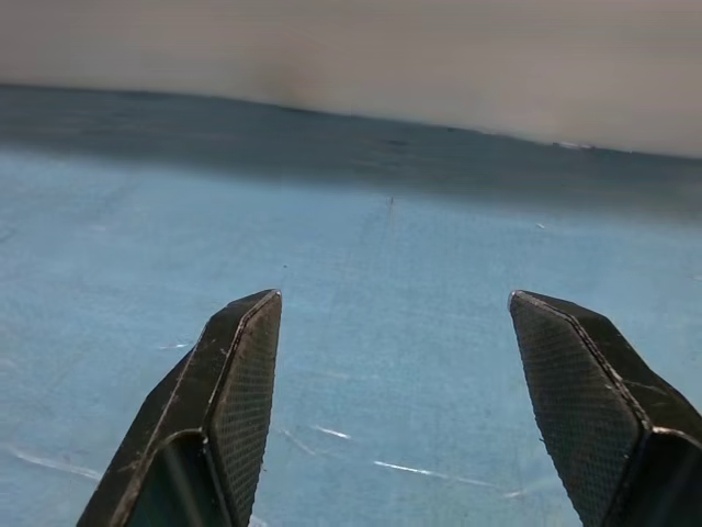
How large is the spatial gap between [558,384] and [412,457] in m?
0.11

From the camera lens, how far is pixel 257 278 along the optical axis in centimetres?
26.7

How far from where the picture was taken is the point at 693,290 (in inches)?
10.92

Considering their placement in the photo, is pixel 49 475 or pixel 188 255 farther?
pixel 188 255

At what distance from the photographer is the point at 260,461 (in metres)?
0.08

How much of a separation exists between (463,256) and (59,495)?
9.77 inches

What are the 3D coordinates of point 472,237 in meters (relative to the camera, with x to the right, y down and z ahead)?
(0.092, -0.020, 0.314)

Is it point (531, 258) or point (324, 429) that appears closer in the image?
point (324, 429)

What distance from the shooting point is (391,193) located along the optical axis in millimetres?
363

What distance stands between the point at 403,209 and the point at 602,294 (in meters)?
0.15

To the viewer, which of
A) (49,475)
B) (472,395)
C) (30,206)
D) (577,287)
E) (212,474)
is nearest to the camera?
(212,474)

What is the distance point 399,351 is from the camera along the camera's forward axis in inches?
8.81

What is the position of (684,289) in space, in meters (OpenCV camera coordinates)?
(0.220, 0.016, 0.277)

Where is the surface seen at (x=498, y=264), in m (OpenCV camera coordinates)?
(0.103, 0.000, 0.290)

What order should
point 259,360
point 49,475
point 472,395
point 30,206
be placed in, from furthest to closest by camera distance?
1. point 30,206
2. point 472,395
3. point 49,475
4. point 259,360

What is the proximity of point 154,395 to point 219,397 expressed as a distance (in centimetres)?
1.0

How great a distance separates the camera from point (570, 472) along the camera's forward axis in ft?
0.25

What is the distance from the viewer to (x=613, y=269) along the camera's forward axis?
292mm

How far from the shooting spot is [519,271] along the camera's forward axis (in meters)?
0.28

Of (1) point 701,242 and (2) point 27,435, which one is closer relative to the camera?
(2) point 27,435

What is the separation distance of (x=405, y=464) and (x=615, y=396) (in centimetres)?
12.7

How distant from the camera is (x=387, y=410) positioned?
0.20 metres

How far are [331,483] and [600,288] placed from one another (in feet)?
0.69
